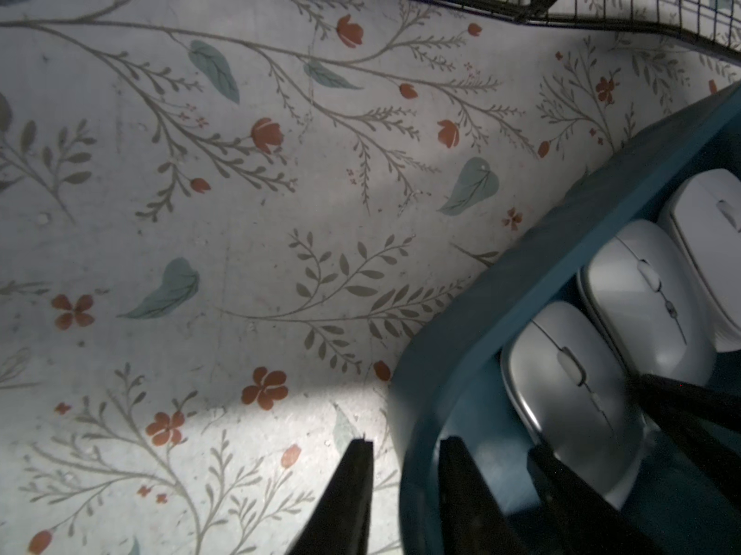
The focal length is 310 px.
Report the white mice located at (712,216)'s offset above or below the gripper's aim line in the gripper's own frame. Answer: Move the gripper 4.4 cm up.
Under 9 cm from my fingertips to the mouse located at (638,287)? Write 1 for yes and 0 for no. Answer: 0
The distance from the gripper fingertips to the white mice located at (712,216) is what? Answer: Close to 18.2 cm.
